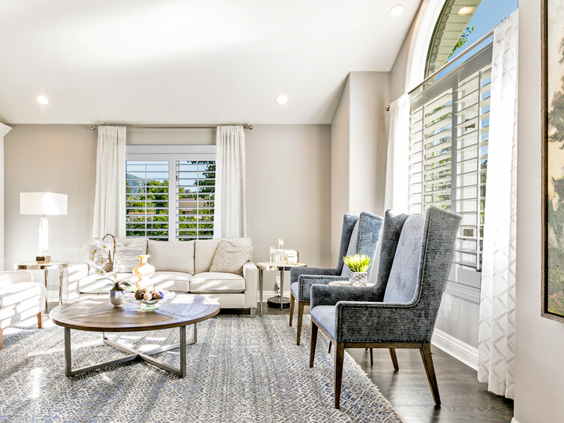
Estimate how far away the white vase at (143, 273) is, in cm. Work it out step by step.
Edge pixels: (141, 255), (146, 288)
True size ≈ 24.5 cm
Size in pixels = √((146 - 141)² + (288 - 255)²) = 33 px
Focal length ≈ 430 px
Depth = focal length × true size / size in pixels = 430 × 24.5 / 33 = 319.2 cm
